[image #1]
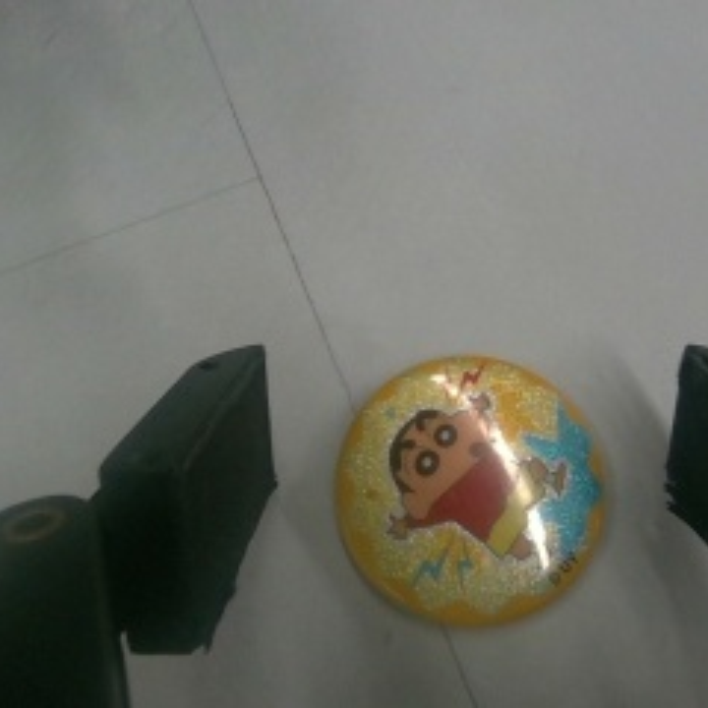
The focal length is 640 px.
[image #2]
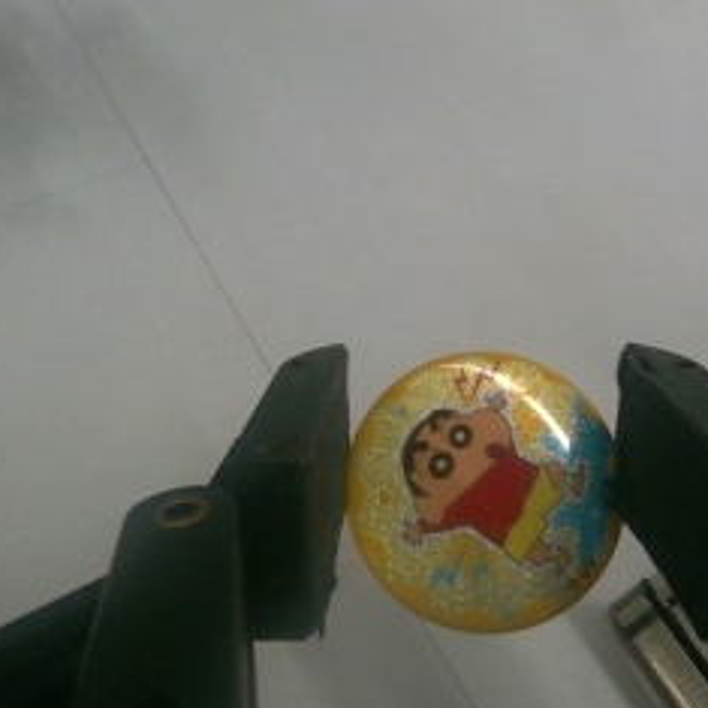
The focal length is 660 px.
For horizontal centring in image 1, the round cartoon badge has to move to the left.
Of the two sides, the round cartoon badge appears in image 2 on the right.
